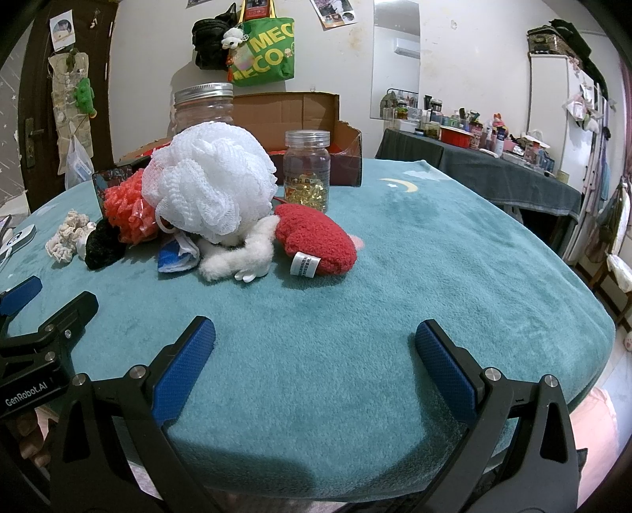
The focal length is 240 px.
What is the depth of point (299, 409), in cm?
7.8
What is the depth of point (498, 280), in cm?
14.2
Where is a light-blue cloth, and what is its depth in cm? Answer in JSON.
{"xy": [315, 396], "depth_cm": 8.3}
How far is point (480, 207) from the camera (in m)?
0.277
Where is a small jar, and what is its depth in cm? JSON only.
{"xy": [306, 159], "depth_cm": 20.0}
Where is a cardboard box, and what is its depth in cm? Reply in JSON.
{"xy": [266, 115], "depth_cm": 46.8}
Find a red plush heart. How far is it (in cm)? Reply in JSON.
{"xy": [303, 229], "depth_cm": 14.1}
